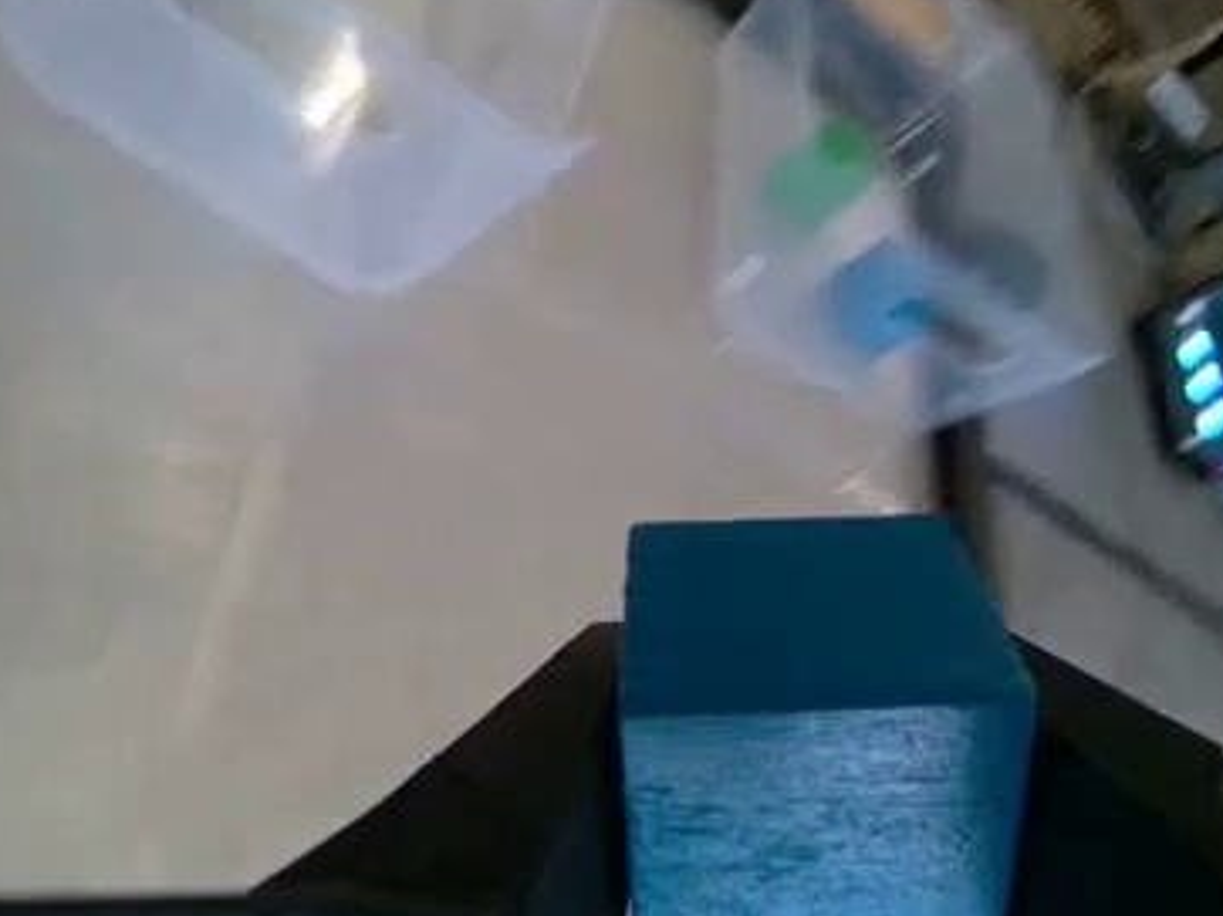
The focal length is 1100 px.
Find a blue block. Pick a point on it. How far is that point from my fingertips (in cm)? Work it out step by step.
Where the fingertips would meet: pixel (775, 698), depth ~ 10.9 cm
Blue block: pixel (826, 687), depth ~ 8.2 cm
Forward = object depth - fingertip depth = 8.2 - 10.9 = -2.7 cm
Right of the fingertips ~ 0.1 cm
Down from the fingertips ~ -0.5 cm
Total distance = sqrt(forward**2 + right**2 + down**2) = sqrt((-2.7)**2 + 0.1**2 + (-0.5)**2) = 2.7 cm
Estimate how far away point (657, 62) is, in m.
0.465
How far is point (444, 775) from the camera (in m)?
0.073
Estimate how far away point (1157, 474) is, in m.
2.827
